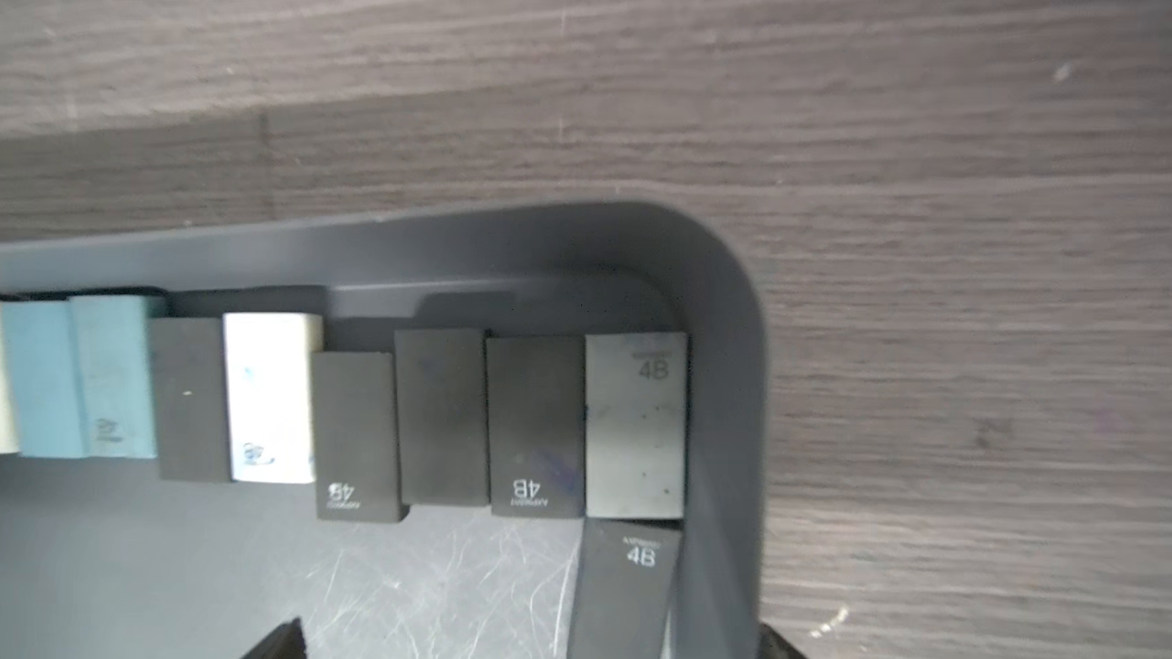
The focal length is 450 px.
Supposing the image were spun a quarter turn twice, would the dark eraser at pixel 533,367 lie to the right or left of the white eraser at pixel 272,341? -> left
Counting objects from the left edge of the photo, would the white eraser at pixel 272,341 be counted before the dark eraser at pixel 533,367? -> yes
